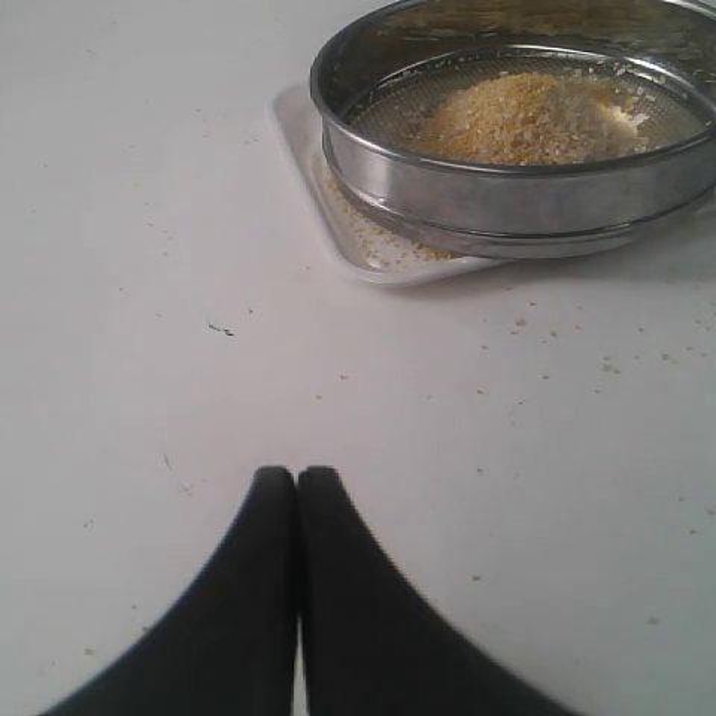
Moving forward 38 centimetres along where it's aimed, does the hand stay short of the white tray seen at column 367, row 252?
No.
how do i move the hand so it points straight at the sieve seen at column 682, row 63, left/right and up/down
Right 20.8 centimetres / up 6.4 centimetres.
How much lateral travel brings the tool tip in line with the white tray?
Right 3.8 centimetres.
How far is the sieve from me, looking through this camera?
39.0 centimetres.
